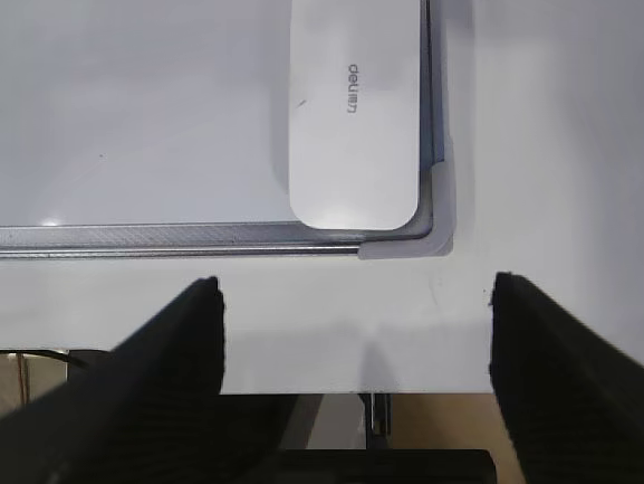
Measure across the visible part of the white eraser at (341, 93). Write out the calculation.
Actual size ≈ 6.1 cm
Edge pixels: (290, 93), (419, 93)
Apparent size = 419 - 290 = 129 px
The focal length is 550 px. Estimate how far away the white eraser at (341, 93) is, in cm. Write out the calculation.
Depth = focal length · actual size / apparent size = 550 · 6.1 / 129 = 26.0 cm
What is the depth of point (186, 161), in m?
0.30
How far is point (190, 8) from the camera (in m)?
0.30
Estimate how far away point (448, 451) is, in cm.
29.9
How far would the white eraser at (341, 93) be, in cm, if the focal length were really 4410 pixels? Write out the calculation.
Depth = focal length · actual size / apparent size = 4410 · 6.1 / 129 = 208.5 cm
